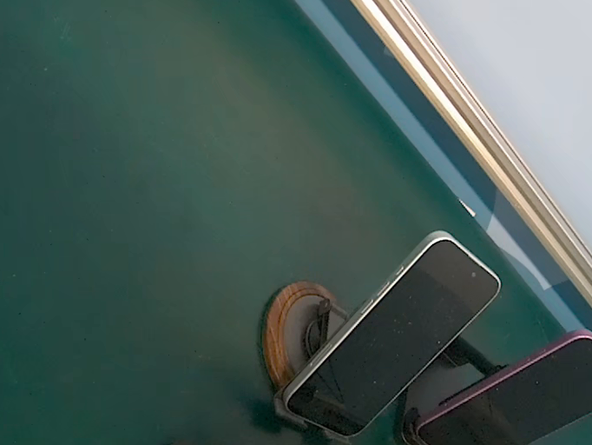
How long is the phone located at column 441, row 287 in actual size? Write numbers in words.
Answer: Six inches
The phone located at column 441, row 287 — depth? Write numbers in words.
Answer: Fourteen inches
